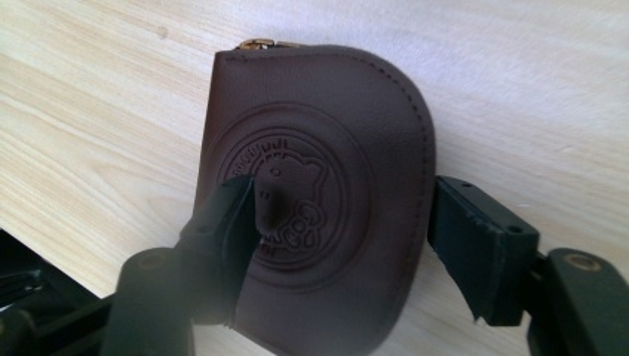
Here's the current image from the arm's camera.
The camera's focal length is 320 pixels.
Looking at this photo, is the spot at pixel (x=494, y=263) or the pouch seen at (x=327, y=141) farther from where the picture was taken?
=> the pouch seen at (x=327, y=141)
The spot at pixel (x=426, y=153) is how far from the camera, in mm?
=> 94 mm
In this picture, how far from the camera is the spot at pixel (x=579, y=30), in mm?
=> 100 mm
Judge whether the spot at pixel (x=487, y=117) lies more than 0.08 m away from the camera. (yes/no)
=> yes
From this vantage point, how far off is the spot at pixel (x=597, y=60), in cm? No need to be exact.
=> 10 cm
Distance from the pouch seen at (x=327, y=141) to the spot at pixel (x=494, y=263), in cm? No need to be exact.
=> 6 cm
